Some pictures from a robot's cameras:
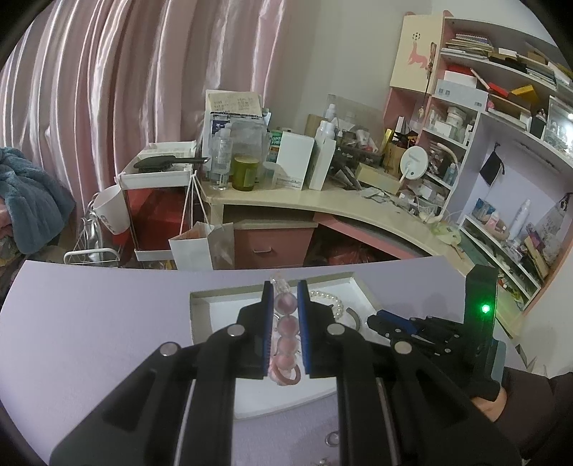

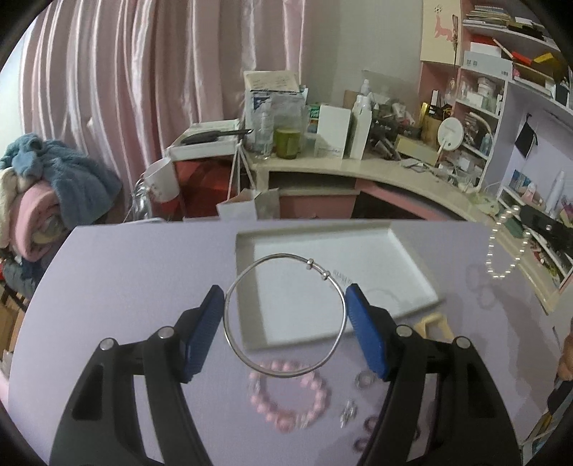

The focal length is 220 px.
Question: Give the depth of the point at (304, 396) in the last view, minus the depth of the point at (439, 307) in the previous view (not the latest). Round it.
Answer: -20 cm.

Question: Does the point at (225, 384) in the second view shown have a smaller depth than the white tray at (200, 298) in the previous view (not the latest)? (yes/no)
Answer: Yes.

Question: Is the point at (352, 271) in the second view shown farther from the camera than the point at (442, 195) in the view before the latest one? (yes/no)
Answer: No.

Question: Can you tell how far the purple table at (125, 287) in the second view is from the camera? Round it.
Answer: About 27 cm.

